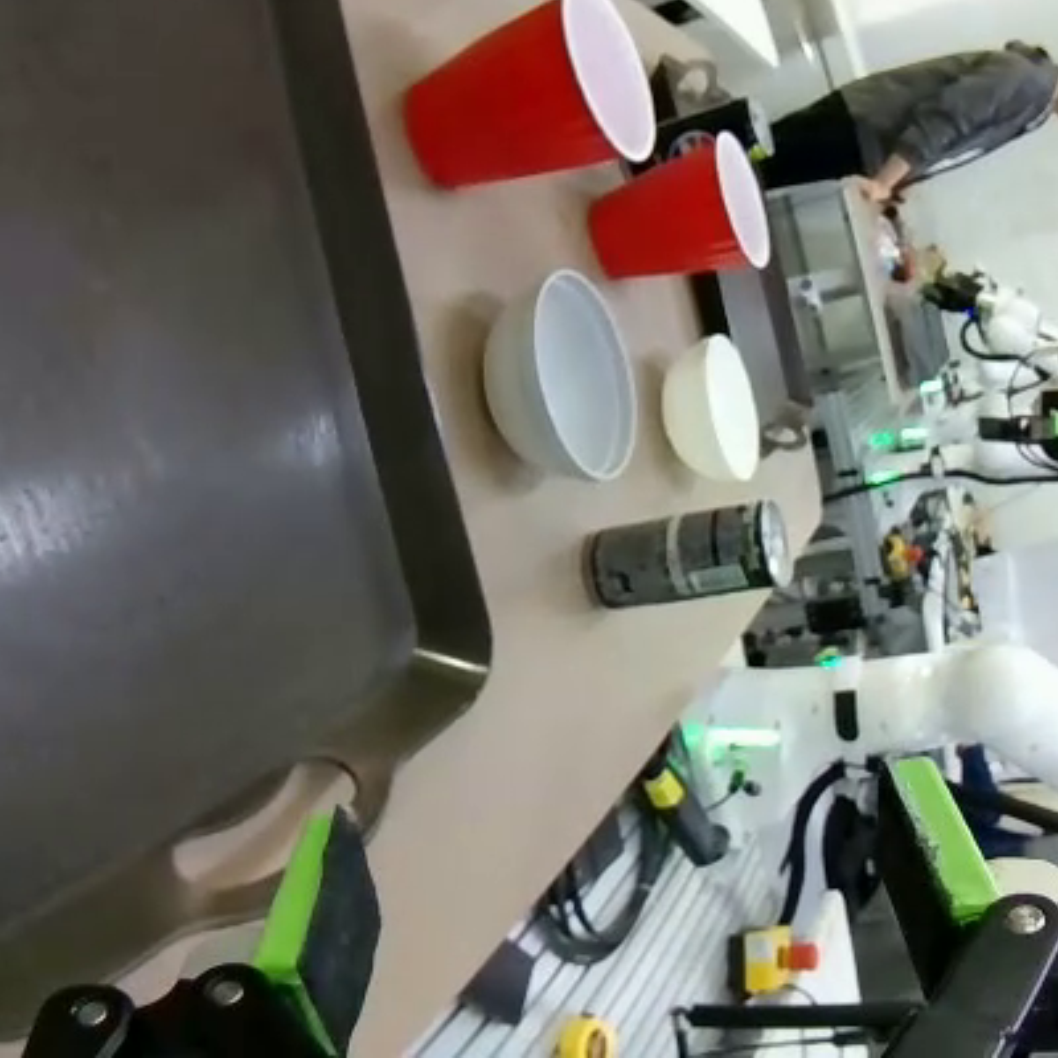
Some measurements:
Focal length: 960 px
Assuming the red cup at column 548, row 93 stays put, should the tray at column 109, row 548 be carried down or up in the picture to reach it?
up
So in this shot, is the tray at column 109, row 548 right or left of the red cup?
left
If the bowl at column 572, row 331 had to go to where the tray at column 109, row 548 is, what would the move be in the camera's left/right, up/down and forward/back directions? (Unit: centimetres)
15 left / 9 down / 23 back
Okay, so there's the tray at column 109, row 548. Is the red cup farther from the camera than that, or closer?
farther
